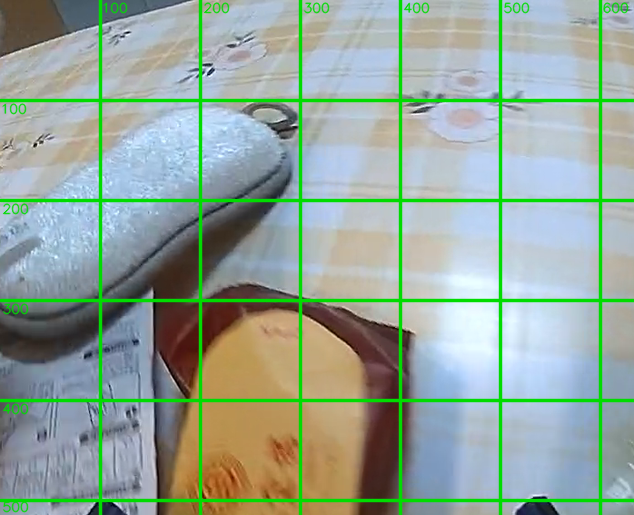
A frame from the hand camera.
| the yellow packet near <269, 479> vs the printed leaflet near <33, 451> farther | The printed leaflet. |
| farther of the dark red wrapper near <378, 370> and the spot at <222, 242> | The spot at <222, 242>. |
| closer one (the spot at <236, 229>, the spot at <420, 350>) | The spot at <420, 350>. |
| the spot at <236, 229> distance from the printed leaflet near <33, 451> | 0.128 m. |
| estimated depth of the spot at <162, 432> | 0.159 m. |
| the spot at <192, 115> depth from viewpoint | 0.270 m. |
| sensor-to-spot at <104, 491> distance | 0.140 m. |
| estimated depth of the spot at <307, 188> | 0.252 m. |
